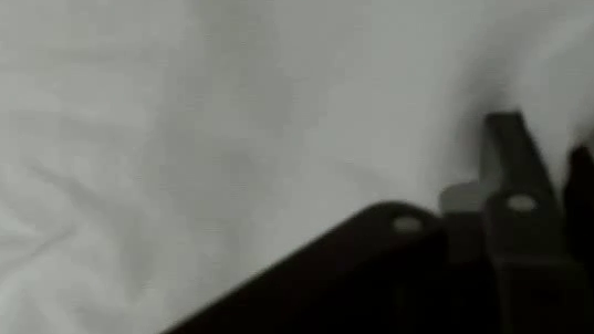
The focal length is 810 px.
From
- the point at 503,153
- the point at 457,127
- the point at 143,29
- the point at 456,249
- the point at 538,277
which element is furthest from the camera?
the point at 143,29

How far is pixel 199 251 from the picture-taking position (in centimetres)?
20.2

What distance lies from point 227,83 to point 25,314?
7.8 cm

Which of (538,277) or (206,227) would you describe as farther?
(206,227)

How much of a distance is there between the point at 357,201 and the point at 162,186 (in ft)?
0.159

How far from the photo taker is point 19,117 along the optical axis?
21.3cm

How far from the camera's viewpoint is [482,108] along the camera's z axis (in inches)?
6.83

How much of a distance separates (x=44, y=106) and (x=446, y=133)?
0.102m

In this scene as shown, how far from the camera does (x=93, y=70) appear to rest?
0.673 ft

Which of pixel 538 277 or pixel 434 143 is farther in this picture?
pixel 434 143

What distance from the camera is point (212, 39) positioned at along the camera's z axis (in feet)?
0.638

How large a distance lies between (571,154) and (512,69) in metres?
0.031

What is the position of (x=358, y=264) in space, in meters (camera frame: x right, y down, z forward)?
(0.009, 0.013, 0.112)

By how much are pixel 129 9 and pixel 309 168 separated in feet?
0.192

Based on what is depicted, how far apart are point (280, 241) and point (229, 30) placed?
52 millimetres

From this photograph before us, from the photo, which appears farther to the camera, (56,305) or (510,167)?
(56,305)

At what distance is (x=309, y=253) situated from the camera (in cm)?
11.6

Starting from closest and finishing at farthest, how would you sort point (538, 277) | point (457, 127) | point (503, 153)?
point (538, 277), point (503, 153), point (457, 127)

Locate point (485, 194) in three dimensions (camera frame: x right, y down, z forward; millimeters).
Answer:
(35, 5, 148)

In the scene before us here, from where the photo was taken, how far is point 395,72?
0.181 meters

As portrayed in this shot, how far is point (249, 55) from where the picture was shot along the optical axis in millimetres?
193

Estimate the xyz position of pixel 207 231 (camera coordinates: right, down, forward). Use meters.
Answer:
(-0.021, 0.015, 0.201)

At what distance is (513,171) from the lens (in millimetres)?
139
